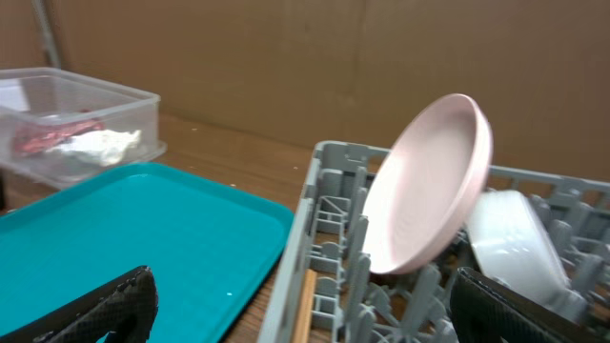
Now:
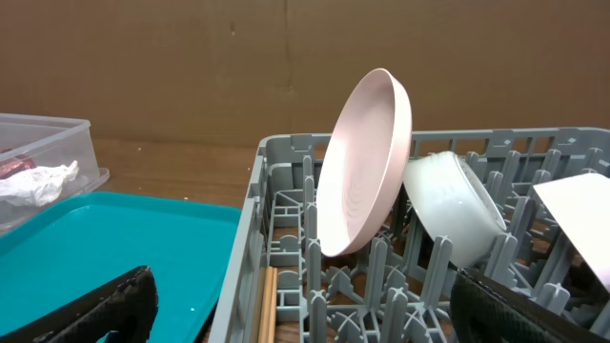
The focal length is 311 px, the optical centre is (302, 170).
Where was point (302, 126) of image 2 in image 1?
[355, 135]
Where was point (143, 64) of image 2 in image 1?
[214, 50]
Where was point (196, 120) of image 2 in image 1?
[253, 112]
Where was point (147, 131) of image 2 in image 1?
[204, 114]
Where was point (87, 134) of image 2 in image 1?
[155, 108]
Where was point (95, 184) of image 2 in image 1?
[153, 155]
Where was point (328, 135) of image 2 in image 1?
[385, 151]
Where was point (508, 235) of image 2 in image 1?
[573, 293]
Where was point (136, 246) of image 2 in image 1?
[183, 221]
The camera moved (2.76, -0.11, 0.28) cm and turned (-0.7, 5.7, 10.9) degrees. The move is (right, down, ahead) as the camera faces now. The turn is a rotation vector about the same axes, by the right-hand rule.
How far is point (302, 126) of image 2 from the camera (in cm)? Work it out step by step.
Match in image 1: (355, 135)
Lens distortion: small
Without the rotation = (355, 135) rotated by (0.7, -5.7, -10.9) degrees = (316, 125)
Shift in x = 316 - 302 = 14 px
Pixels from centre = 316 - 302 = 14 px
Depth = (focal length * move right - pixels from centre * move ahead) / shift = (311 * 2.76 - 14 * 0.28) / 14 = (858.36 - 3.92) / 14 = 854.44 / 14 = 61.0 cm
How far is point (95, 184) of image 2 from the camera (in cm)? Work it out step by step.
Match in image 1: (153, 155)
Lens distortion: small
Without the rotation = (153, 155) rotated by (0.7, -5.7, -10.9) degrees = (113, 183)
Shift in x = 113 - 95 = 18 px
Pixels from centre = 113 - 302 = -189 px
Depth = (focal length * move right - pixels from centre * move ahead) / shift = (311 * 2.76 - (-189) * 0.28) / 18 = (858.36 - (-52.92)) / 18 = 911.28 / 18 = 50.6 cm
